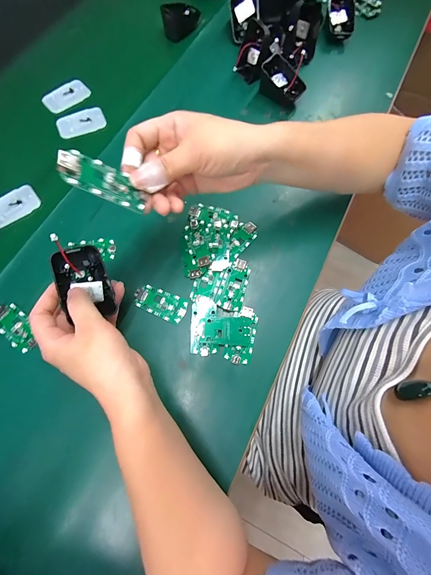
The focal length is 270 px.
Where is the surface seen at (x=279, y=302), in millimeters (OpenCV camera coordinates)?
(79, 18, 327)

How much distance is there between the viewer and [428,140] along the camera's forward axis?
0.246m

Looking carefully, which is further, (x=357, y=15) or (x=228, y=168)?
(x=357, y=15)

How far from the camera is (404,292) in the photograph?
21.7 cm

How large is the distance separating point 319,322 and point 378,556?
234 mm

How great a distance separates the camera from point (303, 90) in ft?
1.340

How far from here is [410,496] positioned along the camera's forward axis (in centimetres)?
15.0

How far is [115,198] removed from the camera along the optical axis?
0.198 m

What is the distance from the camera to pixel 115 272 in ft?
1.089

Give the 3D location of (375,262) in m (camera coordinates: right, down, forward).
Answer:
(0.702, -0.110, 1.162)

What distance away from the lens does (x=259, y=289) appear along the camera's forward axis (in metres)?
0.326

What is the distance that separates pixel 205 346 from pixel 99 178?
195 mm

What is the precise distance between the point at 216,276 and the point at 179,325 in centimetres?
7.3

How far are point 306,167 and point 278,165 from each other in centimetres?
3.2

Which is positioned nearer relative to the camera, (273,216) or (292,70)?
(273,216)

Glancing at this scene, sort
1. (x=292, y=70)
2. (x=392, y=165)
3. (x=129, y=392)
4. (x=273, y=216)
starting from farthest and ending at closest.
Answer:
(x=292, y=70), (x=273, y=216), (x=392, y=165), (x=129, y=392)

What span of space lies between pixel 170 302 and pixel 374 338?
0.213 m

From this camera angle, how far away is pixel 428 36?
2.403ft

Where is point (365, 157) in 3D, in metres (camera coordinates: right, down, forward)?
(0.157, -0.136, 0.278)

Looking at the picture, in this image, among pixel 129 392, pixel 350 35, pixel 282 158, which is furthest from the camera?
pixel 350 35

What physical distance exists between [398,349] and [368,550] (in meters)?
0.135

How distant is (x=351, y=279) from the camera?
1.164m

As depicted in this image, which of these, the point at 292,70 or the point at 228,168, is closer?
the point at 228,168
